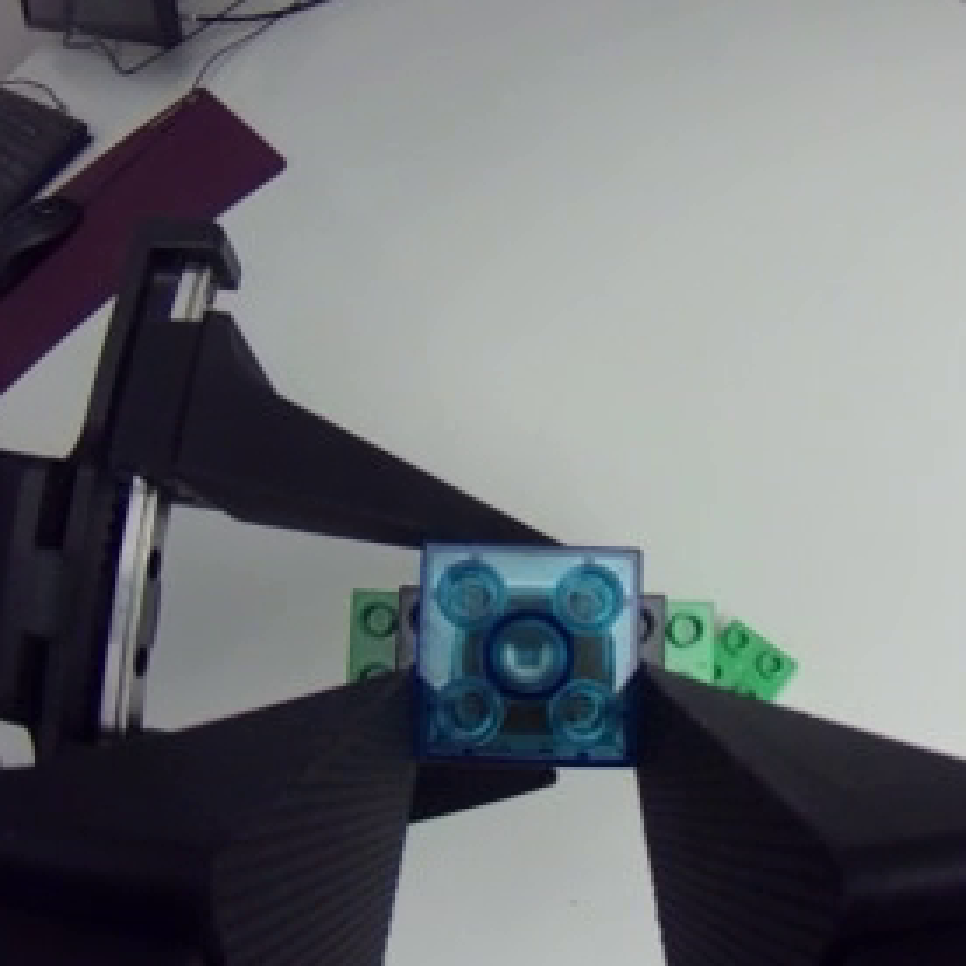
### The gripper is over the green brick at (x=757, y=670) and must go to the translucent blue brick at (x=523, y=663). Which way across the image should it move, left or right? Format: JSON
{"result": "left"}

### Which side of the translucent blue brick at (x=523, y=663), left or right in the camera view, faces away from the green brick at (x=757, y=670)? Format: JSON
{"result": "left"}

